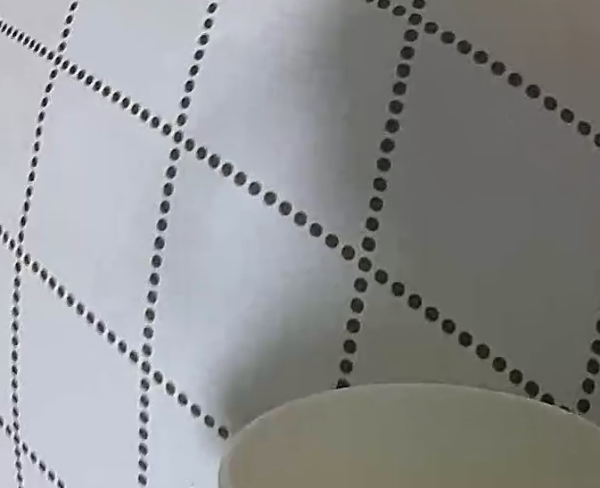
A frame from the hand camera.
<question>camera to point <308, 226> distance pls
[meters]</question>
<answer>Roughly 0.150 m</answer>
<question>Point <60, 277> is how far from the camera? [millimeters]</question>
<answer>Roughly 179 mm</answer>
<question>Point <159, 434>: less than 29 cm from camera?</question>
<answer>Yes</answer>
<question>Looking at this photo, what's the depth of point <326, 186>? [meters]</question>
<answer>Roughly 0.149 m</answer>
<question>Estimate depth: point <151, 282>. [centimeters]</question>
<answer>Roughly 16.6 cm</answer>
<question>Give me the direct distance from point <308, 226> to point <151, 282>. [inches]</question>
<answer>Roughly 2.1 in</answer>
